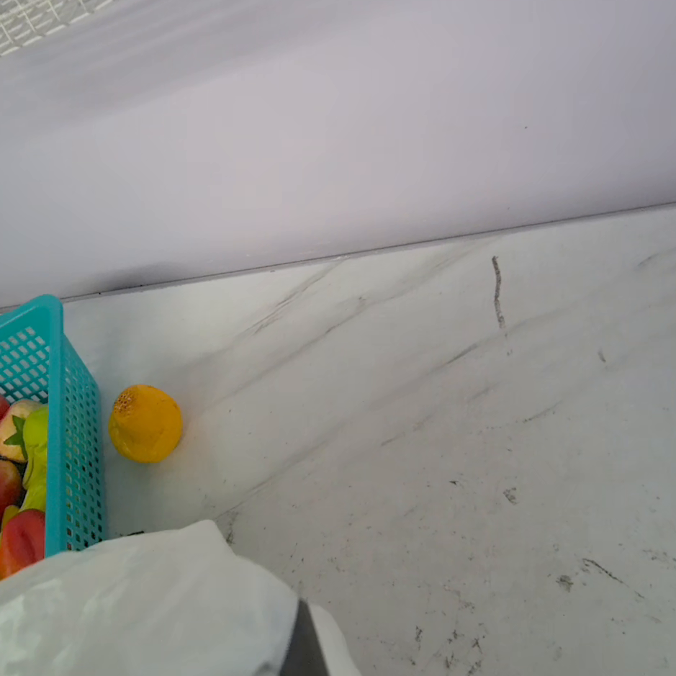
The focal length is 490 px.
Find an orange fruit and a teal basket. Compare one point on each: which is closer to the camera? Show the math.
Orange fruit: pixel (147, 419), depth ~ 41.1 cm
Teal basket: pixel (17, 355), depth ~ 50.0 cm
Comparison: 41.1 < 50.0
Closer: orange fruit
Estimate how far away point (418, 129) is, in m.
0.393
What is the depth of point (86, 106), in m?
0.422
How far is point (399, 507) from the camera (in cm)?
35.6
